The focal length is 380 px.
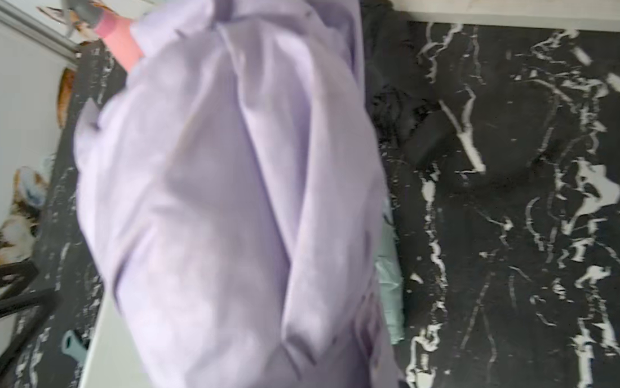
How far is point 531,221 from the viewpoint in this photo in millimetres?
310

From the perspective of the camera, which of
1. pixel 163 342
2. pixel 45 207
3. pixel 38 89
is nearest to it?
pixel 163 342

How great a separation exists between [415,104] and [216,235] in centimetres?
30.4

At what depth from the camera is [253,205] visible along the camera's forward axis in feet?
0.21

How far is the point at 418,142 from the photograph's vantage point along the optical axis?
0.34 metres

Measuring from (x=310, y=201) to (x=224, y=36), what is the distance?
31 mm

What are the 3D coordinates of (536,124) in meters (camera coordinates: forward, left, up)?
(0.324, -0.196, 0.056)

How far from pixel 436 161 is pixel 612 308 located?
169 mm

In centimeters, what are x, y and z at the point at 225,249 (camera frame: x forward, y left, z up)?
(6.2, 1.4, -0.8)

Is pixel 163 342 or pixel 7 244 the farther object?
pixel 7 244

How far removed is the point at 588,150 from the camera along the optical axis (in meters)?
0.30

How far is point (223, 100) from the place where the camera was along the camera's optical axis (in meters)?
0.07

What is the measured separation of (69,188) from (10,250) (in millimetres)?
180

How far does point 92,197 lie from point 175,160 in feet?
0.06

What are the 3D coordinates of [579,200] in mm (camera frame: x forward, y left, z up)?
(297, -213, -5)

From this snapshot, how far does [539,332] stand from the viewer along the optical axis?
0.956 feet

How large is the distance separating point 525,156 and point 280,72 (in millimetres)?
320

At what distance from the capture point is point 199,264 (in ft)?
0.20

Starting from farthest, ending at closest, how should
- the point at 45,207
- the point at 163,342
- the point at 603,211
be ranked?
1. the point at 45,207
2. the point at 603,211
3. the point at 163,342

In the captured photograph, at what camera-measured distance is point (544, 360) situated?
28.6 cm

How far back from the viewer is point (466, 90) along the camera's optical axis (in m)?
0.36

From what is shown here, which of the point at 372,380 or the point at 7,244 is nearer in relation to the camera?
the point at 372,380
